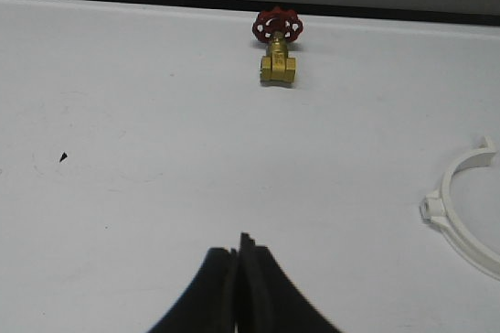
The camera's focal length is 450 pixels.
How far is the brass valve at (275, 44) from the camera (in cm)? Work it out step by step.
Real size ≈ 7.5 cm
Endpoints: (273, 79), (278, 7)
Size in pixels = sqrt((278 - 273)^2 + (79 - 7)^2) = 72 px
Distance = focal length * real size / size in pixels = 450 * 7.5 / 72 = 46.9 cm
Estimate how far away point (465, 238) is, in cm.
34.5
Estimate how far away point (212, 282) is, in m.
0.100
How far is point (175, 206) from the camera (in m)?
0.367
